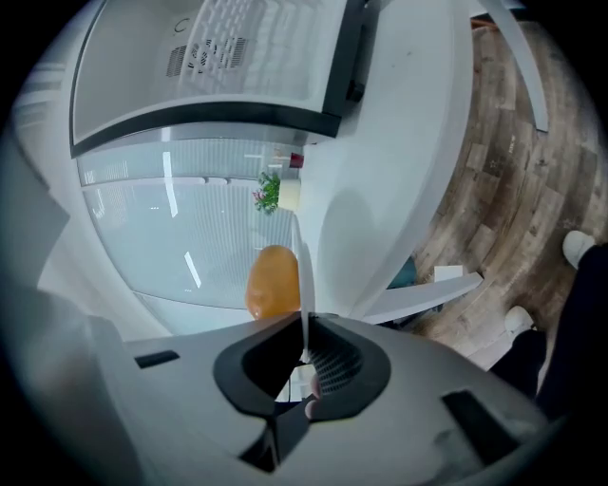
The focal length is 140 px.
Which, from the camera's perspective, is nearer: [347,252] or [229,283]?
[347,252]

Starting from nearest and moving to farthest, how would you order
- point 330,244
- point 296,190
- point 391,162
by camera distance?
1. point 391,162
2. point 330,244
3. point 296,190

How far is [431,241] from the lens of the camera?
26.09 inches

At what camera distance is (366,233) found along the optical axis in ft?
0.40

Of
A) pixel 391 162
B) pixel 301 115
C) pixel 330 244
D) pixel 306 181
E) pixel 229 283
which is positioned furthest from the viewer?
pixel 229 283

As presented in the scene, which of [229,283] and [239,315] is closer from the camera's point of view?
[229,283]

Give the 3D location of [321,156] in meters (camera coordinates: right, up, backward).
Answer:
(0.036, 0.177, -0.275)

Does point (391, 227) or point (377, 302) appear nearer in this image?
point (391, 227)

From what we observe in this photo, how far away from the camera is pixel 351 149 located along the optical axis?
0.502 ft

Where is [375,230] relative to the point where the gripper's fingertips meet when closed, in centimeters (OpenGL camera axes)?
(6.5, 6.1, -0.4)

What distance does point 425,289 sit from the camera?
0.28 metres

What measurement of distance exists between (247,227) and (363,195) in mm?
705

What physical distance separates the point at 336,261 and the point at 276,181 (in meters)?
0.45

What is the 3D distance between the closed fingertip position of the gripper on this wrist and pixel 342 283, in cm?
7.6

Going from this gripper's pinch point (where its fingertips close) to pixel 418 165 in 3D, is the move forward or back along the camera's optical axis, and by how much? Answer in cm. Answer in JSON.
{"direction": "back", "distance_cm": 3.9}

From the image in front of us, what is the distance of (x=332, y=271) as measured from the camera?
7.63 inches

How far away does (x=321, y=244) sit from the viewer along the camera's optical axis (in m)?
0.25

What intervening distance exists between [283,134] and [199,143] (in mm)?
570

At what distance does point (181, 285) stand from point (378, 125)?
1412mm

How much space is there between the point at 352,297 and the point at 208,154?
72.8 centimetres

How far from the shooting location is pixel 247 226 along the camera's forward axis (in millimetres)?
730

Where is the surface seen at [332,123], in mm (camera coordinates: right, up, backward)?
(29, 118, -120)

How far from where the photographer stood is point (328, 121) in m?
0.12

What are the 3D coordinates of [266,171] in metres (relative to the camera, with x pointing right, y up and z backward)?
(-0.154, 0.279, -0.537)

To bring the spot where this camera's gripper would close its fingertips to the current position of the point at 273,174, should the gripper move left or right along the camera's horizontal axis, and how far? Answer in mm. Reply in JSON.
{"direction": "left", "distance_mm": 122}

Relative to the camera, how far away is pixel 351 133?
149 mm

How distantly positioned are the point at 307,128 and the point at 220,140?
23.01 inches
